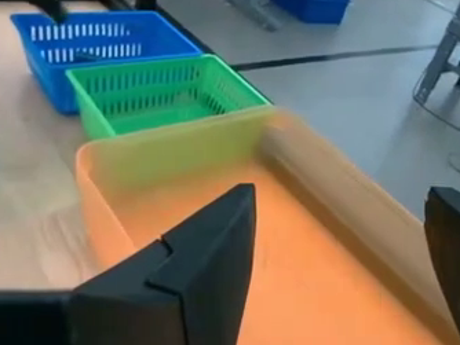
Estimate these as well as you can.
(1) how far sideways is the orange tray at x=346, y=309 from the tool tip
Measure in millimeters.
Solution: 25 millimetres to the right
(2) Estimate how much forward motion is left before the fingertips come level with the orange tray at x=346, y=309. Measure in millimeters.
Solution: roughly 156 millimetres
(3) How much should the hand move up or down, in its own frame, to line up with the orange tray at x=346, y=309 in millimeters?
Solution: 181 millimetres down
